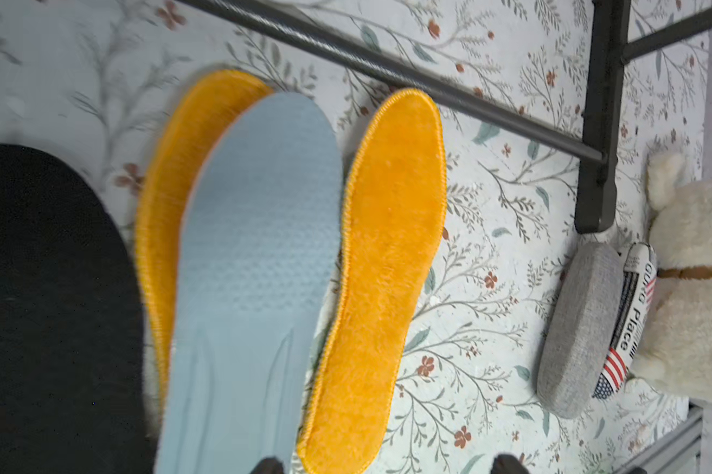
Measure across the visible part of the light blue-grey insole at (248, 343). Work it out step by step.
True size: about 7.0 cm
Edges: (173, 334), (310, 351)
Size in pixels = sqrt((310 - 173)^2 + (351 - 334)^2) = 138 px
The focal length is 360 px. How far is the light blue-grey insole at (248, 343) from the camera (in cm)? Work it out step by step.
Depth = focal length * true size / size in pixels = 360 * 7.0 / 138 = 18.3 cm
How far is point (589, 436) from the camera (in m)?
0.394
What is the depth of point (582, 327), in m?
0.324
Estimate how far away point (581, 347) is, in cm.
32.4
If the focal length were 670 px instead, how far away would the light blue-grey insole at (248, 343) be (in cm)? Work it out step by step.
Depth = focal length * true size / size in pixels = 670 * 7.0 / 138 = 34.0 cm
